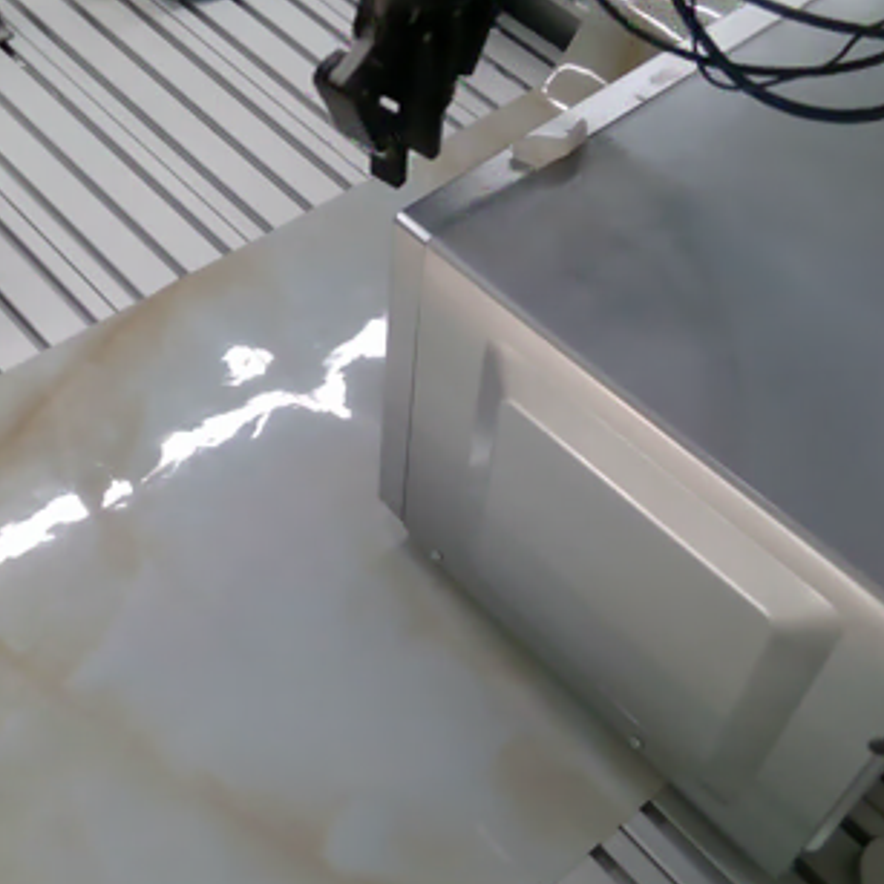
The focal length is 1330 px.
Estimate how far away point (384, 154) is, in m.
0.715
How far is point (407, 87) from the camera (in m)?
0.679
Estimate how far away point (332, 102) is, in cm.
67.3
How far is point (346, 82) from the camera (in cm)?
64.4
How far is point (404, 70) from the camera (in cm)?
67.7
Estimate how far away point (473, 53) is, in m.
0.721
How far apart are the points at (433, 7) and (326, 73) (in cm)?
6.6
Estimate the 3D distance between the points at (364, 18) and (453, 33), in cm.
5.5
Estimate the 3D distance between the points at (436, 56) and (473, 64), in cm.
3.2
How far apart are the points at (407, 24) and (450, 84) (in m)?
0.071
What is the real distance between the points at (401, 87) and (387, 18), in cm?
4.7
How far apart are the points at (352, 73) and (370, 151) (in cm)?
8.3
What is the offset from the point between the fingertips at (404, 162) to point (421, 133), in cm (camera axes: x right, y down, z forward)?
1.0, -1.6, -0.1
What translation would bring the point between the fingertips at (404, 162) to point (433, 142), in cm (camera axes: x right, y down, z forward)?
1.6, -1.1, -0.3
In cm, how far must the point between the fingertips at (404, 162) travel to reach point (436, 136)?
2.3
